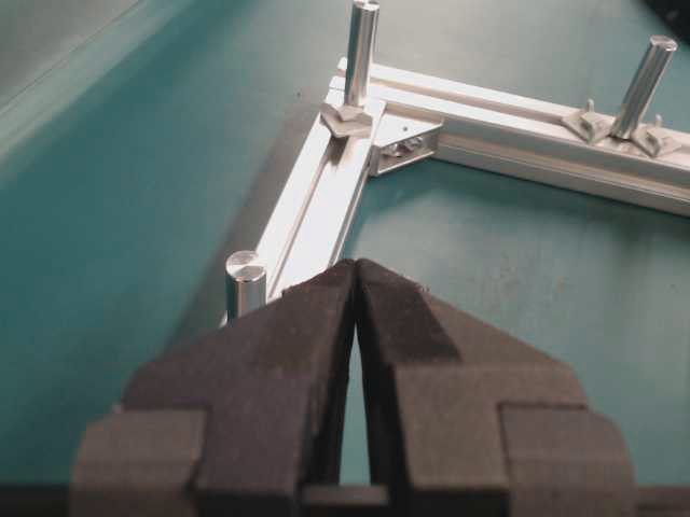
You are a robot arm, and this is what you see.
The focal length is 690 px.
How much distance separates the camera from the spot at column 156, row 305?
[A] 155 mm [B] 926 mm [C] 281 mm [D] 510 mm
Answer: C
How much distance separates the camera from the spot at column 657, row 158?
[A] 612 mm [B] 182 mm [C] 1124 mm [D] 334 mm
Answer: D
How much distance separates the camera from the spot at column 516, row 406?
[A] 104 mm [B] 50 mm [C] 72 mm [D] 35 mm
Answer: C
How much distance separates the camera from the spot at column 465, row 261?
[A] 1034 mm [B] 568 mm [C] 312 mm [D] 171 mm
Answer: C
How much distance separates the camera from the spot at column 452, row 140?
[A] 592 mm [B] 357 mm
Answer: B
